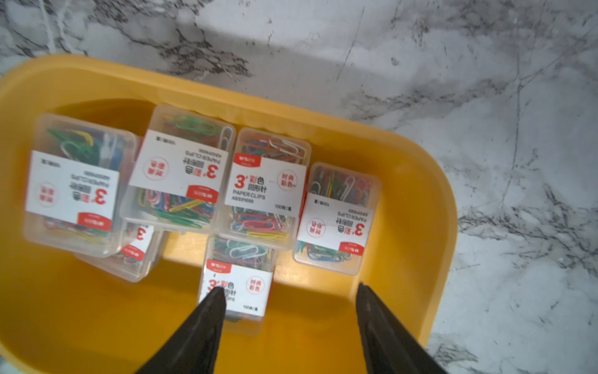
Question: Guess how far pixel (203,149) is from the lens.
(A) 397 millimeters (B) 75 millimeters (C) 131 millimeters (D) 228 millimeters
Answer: C

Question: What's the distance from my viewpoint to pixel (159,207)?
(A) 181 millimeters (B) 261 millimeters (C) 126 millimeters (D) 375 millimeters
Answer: C

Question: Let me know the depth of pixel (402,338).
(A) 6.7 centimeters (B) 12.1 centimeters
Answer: A

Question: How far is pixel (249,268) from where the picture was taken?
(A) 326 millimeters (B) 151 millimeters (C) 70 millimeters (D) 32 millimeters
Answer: B

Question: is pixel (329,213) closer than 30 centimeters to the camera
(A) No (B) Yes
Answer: B

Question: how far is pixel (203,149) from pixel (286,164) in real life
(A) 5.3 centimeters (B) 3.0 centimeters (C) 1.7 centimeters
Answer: A

